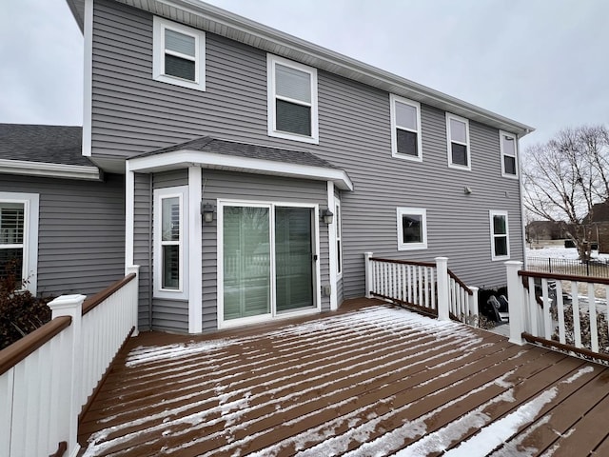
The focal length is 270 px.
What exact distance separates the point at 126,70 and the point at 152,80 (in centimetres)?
40

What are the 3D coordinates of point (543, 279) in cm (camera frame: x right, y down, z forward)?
(290, 62, 328)

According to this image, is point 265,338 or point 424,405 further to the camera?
point 265,338

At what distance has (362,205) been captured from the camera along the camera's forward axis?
661 centimetres

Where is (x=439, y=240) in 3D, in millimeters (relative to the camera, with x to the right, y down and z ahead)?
(3878, 343, 7805)

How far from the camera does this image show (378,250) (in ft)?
22.2

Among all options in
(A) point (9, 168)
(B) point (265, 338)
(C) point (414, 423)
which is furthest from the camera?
(A) point (9, 168)

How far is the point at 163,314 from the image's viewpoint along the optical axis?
411 cm

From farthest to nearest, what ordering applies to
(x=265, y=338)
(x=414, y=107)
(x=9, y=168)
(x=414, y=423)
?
(x=414, y=107) > (x=9, y=168) > (x=265, y=338) > (x=414, y=423)

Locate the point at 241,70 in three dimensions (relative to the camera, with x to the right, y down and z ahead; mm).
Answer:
(-1231, -3064, 5273)

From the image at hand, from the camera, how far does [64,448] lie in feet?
5.28

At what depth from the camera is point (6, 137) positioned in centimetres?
552

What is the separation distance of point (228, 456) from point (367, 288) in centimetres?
492

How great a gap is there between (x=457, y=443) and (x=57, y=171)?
21.1 ft

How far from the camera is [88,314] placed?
211cm

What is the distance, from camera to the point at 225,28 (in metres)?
4.91

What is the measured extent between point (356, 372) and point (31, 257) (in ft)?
18.2

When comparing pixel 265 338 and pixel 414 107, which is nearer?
pixel 265 338

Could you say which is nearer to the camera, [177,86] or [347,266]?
[177,86]

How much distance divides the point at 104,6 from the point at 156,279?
14.6ft

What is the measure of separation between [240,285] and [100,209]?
3.15 m

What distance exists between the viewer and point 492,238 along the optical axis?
8969mm

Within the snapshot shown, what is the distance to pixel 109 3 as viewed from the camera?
4.36 m
